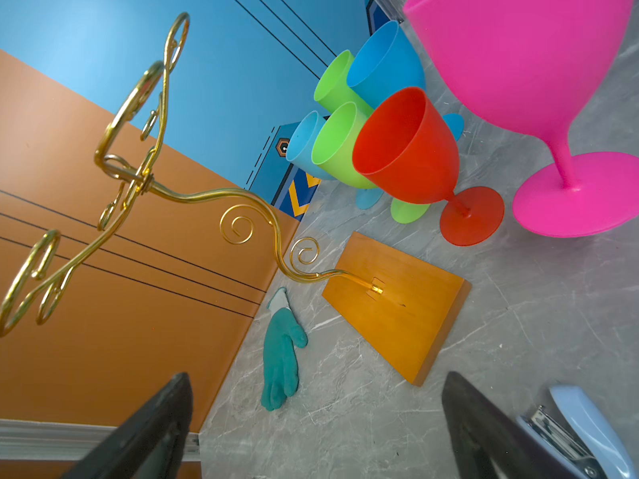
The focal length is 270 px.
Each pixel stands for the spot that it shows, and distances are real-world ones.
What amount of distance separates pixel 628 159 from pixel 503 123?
9.5 cm

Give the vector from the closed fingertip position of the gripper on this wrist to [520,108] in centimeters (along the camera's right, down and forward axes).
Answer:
(10.9, -11.5, 4.8)

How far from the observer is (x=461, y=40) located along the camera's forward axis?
12.8cm

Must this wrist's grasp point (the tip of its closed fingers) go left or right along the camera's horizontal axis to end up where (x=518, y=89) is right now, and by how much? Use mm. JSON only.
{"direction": "right", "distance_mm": 101}

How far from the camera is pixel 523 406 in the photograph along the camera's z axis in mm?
228

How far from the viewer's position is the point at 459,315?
0.296 meters

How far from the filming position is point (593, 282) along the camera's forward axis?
223mm

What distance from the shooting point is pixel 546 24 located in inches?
4.44

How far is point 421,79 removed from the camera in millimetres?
340

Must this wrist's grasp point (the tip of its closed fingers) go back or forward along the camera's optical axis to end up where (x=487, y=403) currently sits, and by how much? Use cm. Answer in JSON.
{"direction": "back", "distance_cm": 1.7}

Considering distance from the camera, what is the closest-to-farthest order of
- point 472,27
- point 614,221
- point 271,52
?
point 472,27 → point 614,221 → point 271,52

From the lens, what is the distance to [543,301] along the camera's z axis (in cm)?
24.4

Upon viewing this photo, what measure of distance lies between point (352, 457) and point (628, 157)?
14.72 inches

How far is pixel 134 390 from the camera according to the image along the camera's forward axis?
2.073 ft

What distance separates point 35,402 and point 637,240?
947mm

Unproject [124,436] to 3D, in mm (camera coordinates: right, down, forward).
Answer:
(-46, 44, 64)

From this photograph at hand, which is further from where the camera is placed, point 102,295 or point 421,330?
point 102,295

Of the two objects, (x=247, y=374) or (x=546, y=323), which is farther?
(x=247, y=374)

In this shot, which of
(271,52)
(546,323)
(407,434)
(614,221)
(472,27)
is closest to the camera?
(472,27)

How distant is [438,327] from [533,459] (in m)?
0.242

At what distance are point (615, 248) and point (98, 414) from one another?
90.8cm

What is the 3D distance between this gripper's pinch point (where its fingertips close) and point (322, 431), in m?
0.353

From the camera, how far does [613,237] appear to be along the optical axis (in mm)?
224

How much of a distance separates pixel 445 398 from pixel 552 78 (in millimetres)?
144

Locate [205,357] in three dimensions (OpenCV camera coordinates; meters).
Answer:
(-0.293, 0.282, 0.694)

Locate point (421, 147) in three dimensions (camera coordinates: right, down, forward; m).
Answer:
(0.082, -0.069, 0.216)

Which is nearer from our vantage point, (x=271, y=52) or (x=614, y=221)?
(x=614, y=221)
